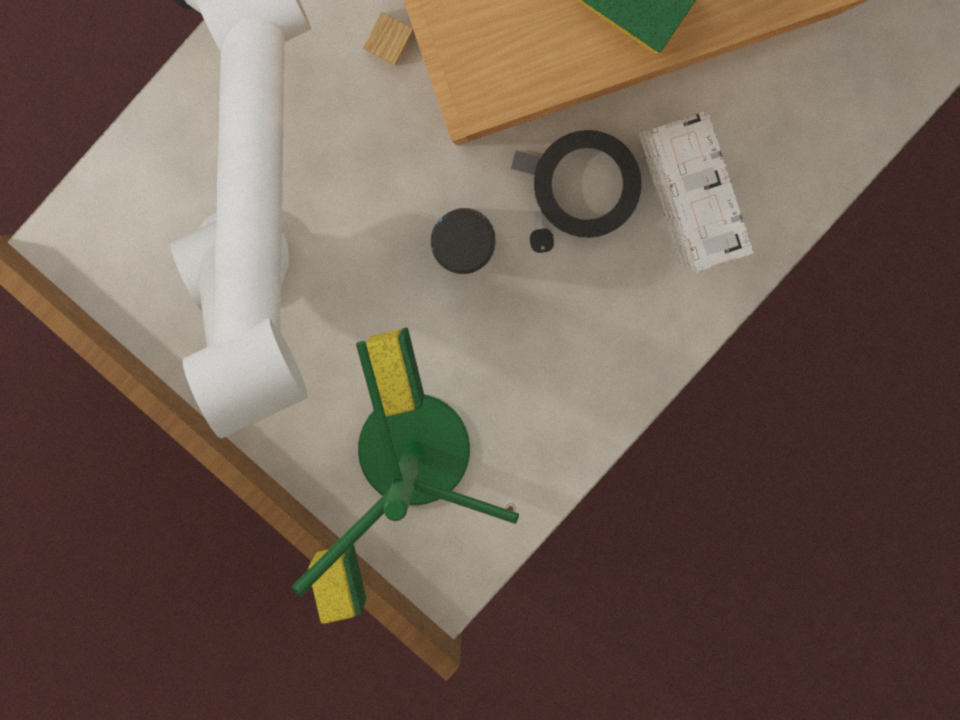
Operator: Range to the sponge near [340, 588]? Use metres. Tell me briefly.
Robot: Depth: 2.27 m.
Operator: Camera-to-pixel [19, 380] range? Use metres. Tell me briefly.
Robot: 3.27 m.
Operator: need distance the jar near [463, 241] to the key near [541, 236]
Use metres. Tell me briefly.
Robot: 0.15 m or so.
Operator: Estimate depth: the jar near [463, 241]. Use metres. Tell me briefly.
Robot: Estimated at 2.38 m.
